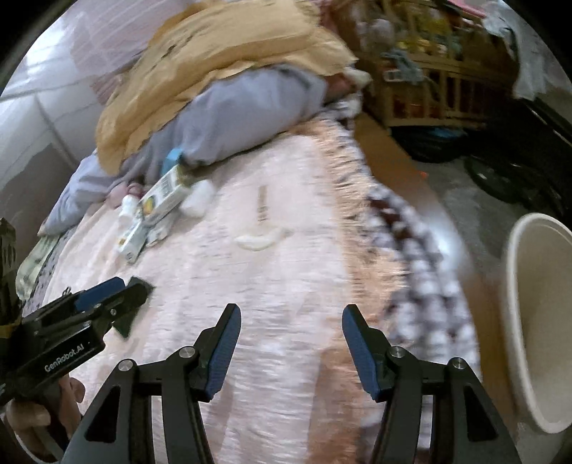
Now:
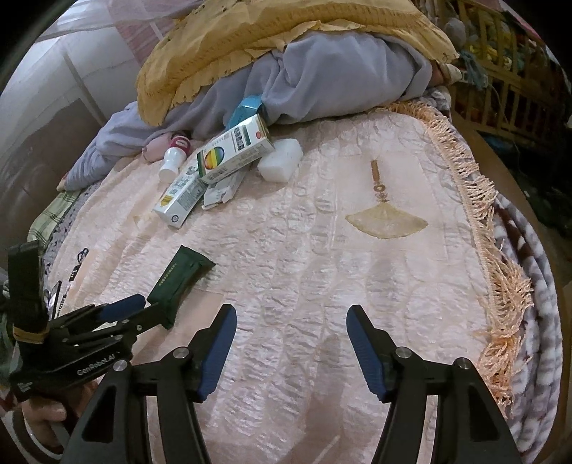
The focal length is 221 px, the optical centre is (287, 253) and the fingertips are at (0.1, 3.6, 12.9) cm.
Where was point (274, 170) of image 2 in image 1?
[188, 209]
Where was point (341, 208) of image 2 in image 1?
[233, 232]
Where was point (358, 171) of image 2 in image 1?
[250, 198]
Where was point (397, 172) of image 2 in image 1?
[279, 192]
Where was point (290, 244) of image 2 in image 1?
[198, 265]
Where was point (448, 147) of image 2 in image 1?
[330, 156]
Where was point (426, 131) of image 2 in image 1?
[312, 147]
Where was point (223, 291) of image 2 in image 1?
[157, 305]
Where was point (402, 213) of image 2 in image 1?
[274, 227]
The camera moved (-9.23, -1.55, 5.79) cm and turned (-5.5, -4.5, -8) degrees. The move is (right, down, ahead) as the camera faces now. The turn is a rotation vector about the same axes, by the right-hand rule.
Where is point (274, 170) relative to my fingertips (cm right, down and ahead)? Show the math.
Match in image 1: (188, 209)
Lens distortion: too large to triangulate
Estimated depth ~ 24.6 cm
Right of the camera ~ -1.5 cm
Down from the camera ~ -9.7 cm
From the fingertips = (right, down, depth) - fingertips = (-1.5, -9.7, 24.6) - (0.1, 3.6, 12.9) = (-1.6, -13.3, 11.7) cm
Is that point where the fingertips would close? no
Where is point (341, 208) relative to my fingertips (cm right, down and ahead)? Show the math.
Match in image 1: (233, 232)
Lens distortion: small
Corrected for the turn = (233, 232) rotated by (5.5, 4.5, 8) degrees = (255, 205)
Disparity in x = 255 - 341 = -86 px
Pixels from centre = 255 - 287 = -32 px
Depth = (focal length * move right - pixels from centre * move ahead) / disparity = (221 * (-9.23) - (-32) * 5.79) / (-86) = (-2039.83 - (-185.28)) / (-86) = -1854.55 / (-86) = 21.6 cm
Right of the camera ~ 5.4 cm
Down from the camera ~ -4.5 cm
From the fingertips = (right, down, depth) - fingertips = (5.4, -4.5, 21.6) - (0.1, 3.6, 12.9) = (5.3, -8.1, 8.7) cm
Is that point where the fingertips would close? no
